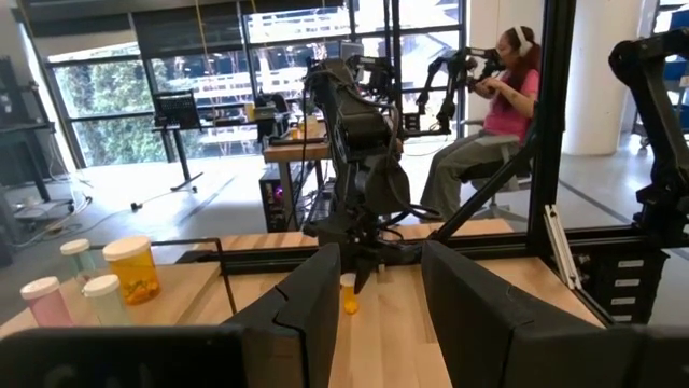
The forward distance from the fingertips along the gripper's axis to the pink bottle is 16.7 cm.
The arm's lateral step to align the jaws with the pink bottle is 29.0 cm to the left.
The up/down move of the end effector in its own frame that lines it up with the pink bottle is 13.6 cm down.
